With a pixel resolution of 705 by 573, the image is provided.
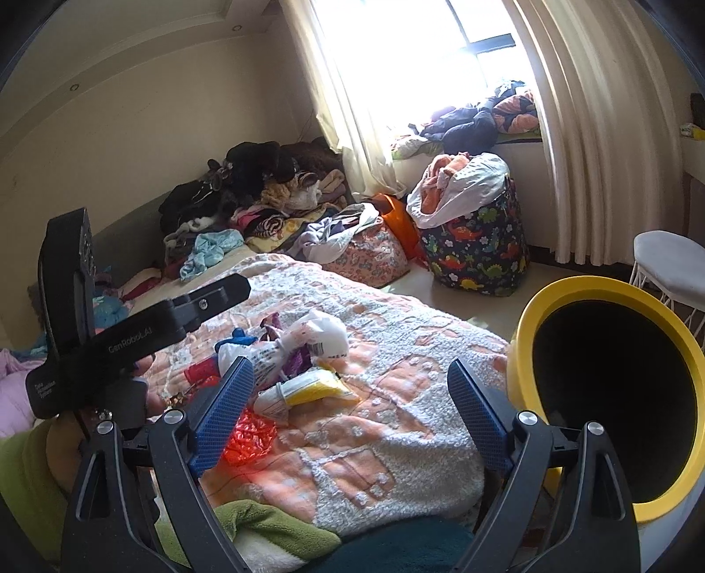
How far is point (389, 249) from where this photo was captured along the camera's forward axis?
152.7 cm

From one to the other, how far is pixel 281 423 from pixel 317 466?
6.6 centimetres

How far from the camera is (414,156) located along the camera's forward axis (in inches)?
61.05

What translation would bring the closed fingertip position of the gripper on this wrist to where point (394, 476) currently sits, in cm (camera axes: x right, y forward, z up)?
(3.6, 6.2, -12.5)

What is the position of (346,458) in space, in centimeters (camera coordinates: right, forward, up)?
(-0.4, 20.9, -15.1)

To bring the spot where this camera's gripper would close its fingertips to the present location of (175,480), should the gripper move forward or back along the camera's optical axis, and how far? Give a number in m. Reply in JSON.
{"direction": "back", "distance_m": 0.085}

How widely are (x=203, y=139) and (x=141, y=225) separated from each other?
3.153 feet

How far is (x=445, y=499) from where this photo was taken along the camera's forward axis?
7.18 inches

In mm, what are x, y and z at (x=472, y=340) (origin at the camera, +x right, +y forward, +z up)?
(146, 299, -61)

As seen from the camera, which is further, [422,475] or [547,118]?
[547,118]

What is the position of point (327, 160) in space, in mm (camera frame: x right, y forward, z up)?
(-172, 1813, 944)

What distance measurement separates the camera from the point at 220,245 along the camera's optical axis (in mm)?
1332

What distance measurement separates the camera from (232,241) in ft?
4.83

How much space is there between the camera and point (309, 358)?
30.3cm

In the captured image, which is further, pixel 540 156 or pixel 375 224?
pixel 375 224

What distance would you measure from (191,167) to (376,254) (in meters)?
1.88

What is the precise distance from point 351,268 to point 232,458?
1288 millimetres

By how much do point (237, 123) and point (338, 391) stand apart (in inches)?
106.01

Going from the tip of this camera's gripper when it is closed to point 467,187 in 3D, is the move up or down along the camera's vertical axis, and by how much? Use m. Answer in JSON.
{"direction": "up", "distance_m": 0.431}

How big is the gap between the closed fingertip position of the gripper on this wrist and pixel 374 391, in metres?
0.15

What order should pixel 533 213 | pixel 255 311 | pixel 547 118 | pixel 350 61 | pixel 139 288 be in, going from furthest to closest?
pixel 139 288
pixel 350 61
pixel 533 213
pixel 547 118
pixel 255 311

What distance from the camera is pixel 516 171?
1042 millimetres

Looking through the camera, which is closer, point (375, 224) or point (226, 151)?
point (375, 224)

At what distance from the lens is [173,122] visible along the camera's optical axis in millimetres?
1730

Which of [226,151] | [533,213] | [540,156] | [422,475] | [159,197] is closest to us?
[422,475]

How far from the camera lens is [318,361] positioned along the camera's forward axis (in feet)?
1.01

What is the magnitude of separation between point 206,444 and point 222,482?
0.20 metres
